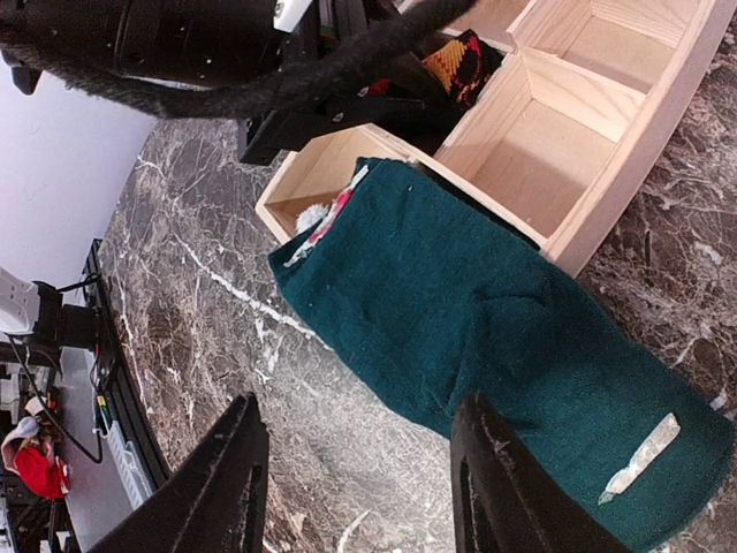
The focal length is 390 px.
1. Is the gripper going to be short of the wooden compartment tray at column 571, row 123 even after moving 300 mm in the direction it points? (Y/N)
N.
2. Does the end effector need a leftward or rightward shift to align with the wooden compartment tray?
right
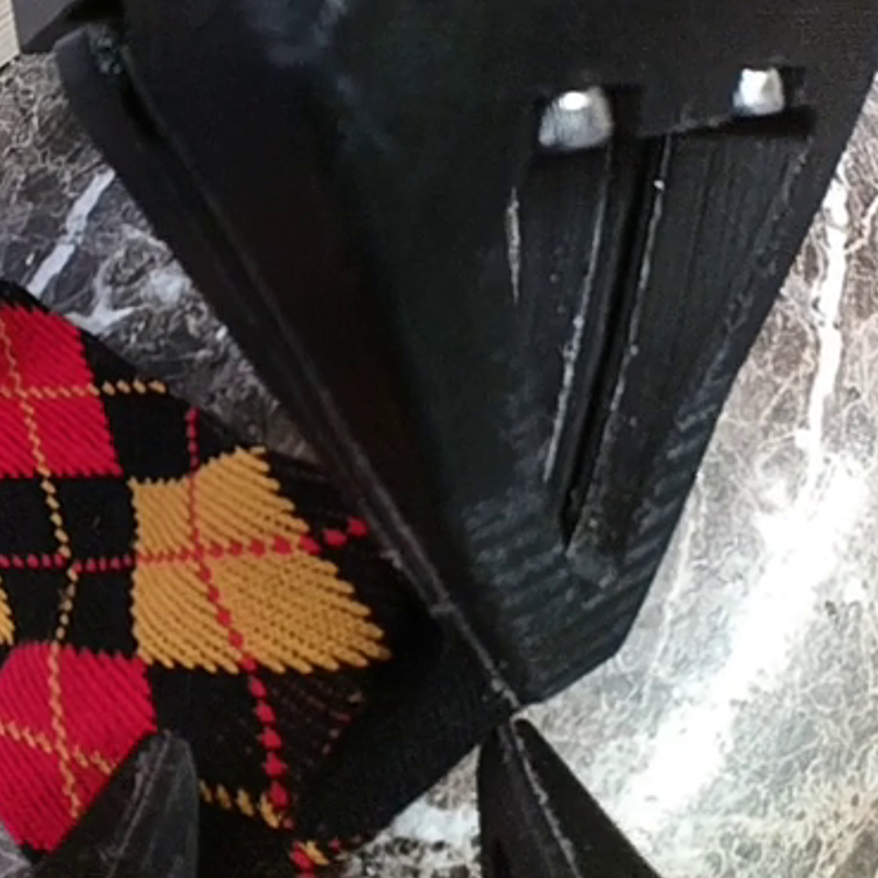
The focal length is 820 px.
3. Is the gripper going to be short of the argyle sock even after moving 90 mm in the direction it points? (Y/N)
N.
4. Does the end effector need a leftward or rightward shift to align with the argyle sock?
left
